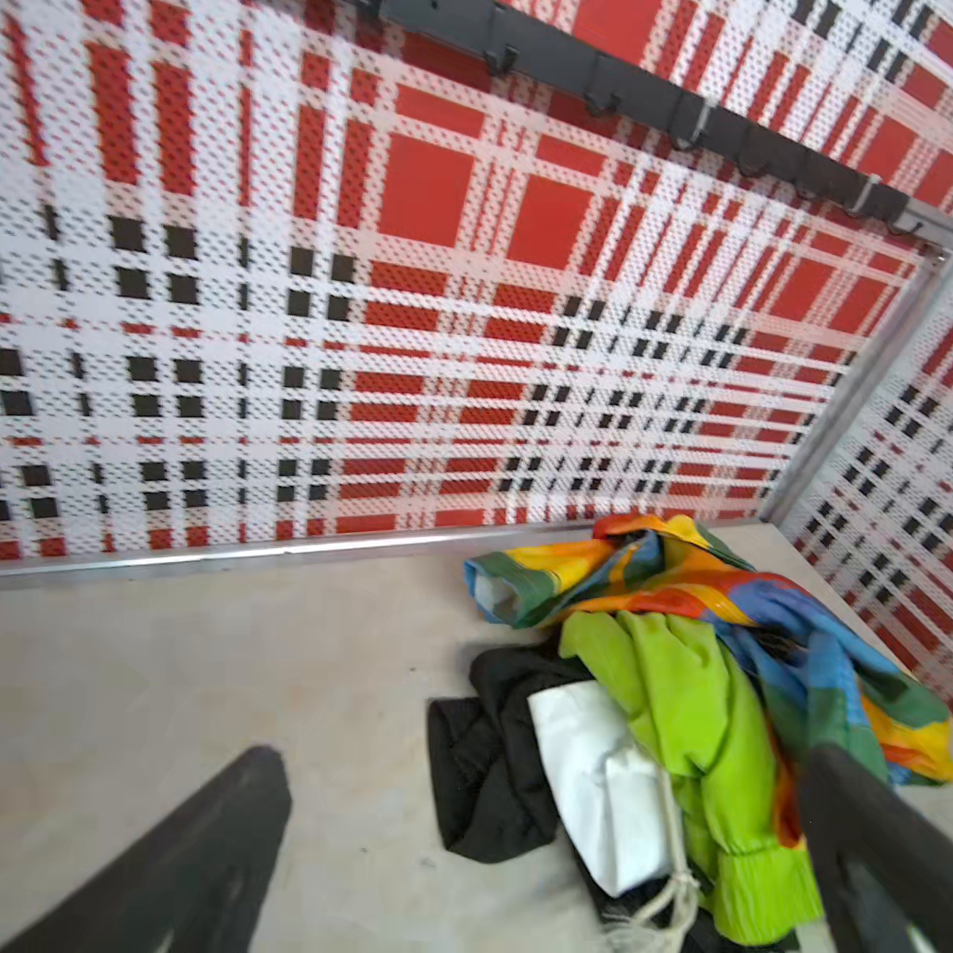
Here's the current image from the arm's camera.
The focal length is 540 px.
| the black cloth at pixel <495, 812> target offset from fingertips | left by 3.1 centimetres, down by 30.8 centimetres, forward by 19.2 centimetres |
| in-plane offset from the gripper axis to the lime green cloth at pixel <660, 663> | right by 9.6 centimetres, down by 22.0 centimetres |
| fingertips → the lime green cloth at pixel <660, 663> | 34.2 centimetres |
